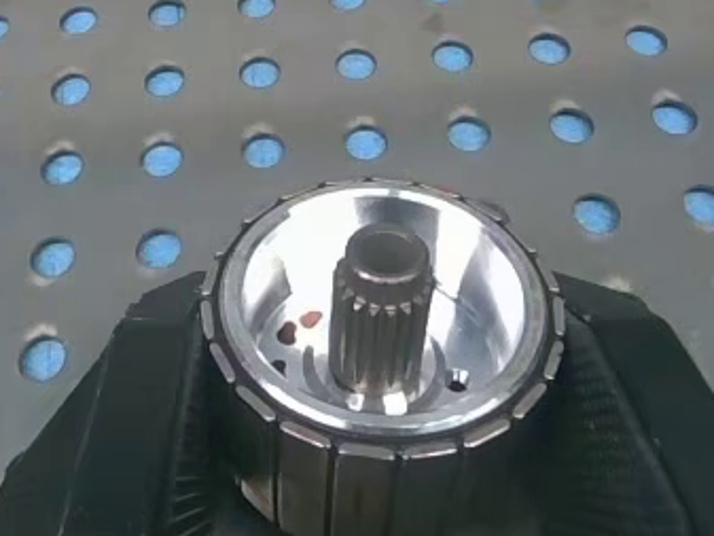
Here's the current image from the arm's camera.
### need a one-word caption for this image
Machinery

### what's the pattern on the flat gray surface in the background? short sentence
It has rows of round holes with blue showing through.

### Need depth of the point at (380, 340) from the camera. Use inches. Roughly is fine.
Seen from the camera, the point at (380, 340) lies at a depth of 3 inches.

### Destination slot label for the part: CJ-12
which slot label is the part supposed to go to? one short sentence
The part should go to slot CJ-12.

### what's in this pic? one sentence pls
A round, shiny metal part with a ridged post in its center sits between dark gripper jaws, above a gray sheet full of holes.

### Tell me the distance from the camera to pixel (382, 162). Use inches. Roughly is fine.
The picture puts pixel (382, 162) at a depth of 6 inches.

